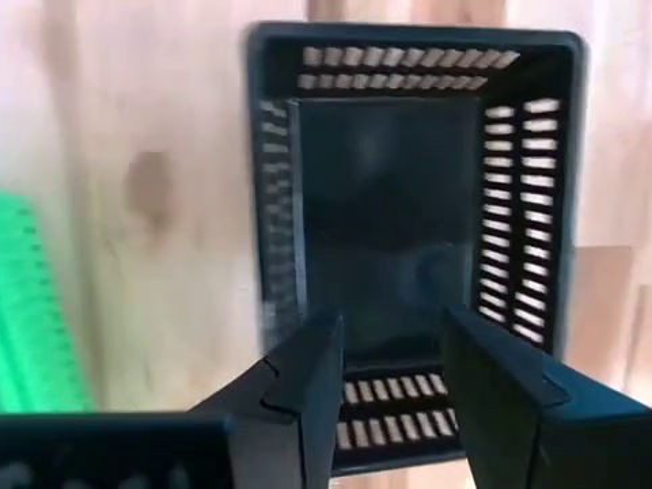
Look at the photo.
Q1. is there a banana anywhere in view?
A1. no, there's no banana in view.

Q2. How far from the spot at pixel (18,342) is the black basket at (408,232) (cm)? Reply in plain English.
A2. Around 15.1 centimetres, point to point.

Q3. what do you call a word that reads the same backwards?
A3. a palindrome

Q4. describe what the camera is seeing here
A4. the gripper's dark fingers are over a dark plastic basket with slotted sides, and the basket looks empty. it's sitting on a pale wooden surface, with part of a bright green object off to the left.

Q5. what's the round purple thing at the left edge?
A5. it's bright green, and not round

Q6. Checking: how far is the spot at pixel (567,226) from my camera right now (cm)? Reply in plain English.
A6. The camera is 15.5 centimetres from the spot at pixel (567,226).

